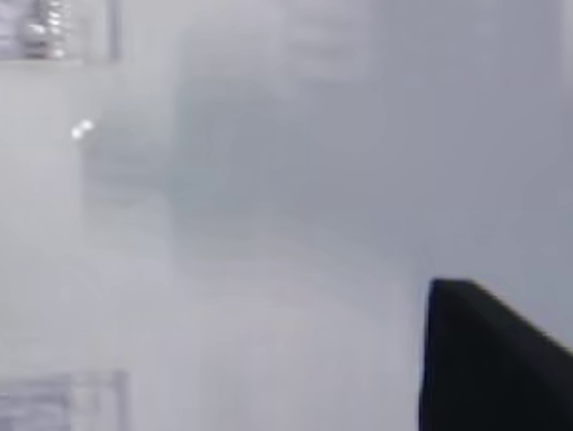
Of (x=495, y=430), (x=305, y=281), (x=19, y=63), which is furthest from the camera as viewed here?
(x=305, y=281)

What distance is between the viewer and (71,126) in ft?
0.782

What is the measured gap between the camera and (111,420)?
25.8 centimetres

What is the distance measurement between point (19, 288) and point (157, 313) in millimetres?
38

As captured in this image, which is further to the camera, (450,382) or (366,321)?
(366,321)

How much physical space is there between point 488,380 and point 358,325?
158 millimetres

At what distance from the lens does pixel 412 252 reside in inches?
10.11

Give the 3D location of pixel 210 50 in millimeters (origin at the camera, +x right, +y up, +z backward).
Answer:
(-20, 43, -238)

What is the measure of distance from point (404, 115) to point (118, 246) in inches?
3.29

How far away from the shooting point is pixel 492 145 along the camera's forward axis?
0.252 meters

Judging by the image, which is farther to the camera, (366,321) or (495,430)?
(366,321)

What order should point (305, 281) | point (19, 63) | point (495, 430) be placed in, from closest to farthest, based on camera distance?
point (495, 430), point (19, 63), point (305, 281)

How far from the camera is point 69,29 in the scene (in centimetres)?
23.2

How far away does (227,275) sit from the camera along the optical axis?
0.253 m

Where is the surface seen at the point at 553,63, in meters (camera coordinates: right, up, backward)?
(0.069, 0.040, -0.248)

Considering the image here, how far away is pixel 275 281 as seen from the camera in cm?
25.4

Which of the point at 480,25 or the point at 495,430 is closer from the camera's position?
the point at 495,430

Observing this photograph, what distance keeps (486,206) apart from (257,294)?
0.215 feet

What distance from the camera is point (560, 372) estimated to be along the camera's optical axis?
97mm

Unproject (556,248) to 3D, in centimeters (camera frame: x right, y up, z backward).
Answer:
(7.2, -0.9, -26.1)

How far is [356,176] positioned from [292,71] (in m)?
0.033

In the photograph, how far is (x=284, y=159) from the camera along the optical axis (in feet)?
0.810

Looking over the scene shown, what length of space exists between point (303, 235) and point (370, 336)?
0.034 meters
